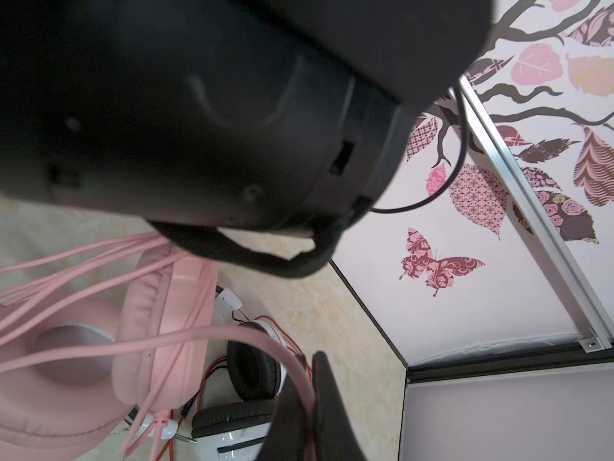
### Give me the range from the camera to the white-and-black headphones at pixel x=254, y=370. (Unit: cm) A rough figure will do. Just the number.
35

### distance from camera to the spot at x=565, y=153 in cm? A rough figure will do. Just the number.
43

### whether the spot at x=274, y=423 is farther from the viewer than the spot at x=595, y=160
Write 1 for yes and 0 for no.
0

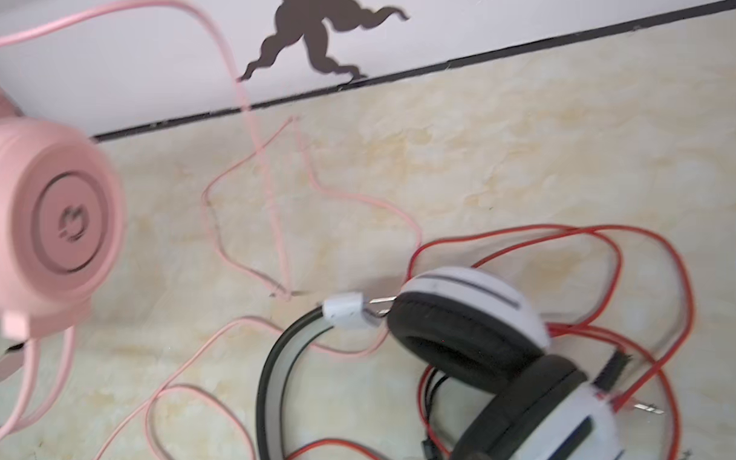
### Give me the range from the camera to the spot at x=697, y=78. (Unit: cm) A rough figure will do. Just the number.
46

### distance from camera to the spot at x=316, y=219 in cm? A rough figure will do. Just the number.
46

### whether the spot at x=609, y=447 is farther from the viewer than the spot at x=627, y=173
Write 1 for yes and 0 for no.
0

